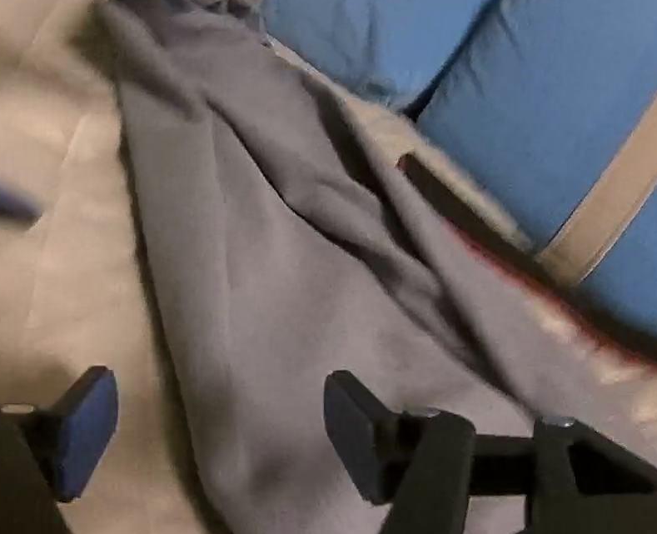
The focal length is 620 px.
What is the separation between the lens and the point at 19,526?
6.0cm

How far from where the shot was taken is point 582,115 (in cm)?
48.8

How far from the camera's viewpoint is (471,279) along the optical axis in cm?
33.5

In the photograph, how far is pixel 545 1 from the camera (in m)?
0.497

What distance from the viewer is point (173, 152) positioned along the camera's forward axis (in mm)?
265

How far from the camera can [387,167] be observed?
366mm

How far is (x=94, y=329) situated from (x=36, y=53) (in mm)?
215

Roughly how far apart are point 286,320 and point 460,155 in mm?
341

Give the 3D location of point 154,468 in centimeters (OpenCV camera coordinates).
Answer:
(-5.2, 6.3, 17.8)

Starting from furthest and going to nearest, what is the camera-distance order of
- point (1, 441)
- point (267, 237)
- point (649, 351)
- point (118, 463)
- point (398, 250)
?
point (649, 351), point (398, 250), point (267, 237), point (118, 463), point (1, 441)

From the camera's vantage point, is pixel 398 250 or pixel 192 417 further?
pixel 398 250

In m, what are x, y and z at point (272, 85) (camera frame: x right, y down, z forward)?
(-0.033, -0.113, 0.373)

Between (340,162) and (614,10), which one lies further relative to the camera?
(614,10)

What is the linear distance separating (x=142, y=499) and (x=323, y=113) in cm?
28.0

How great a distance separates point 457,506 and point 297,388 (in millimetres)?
154

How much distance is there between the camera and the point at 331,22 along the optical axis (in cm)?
54.9

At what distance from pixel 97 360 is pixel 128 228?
0.258ft

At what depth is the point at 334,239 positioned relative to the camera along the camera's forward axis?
324 mm

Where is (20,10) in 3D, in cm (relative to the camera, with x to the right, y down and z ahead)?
(-21.0, -18.0, 36.5)

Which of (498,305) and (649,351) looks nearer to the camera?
(498,305)

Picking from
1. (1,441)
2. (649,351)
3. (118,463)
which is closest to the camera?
(1,441)

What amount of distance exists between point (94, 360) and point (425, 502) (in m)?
0.151

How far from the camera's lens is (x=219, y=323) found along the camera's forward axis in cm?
21.6
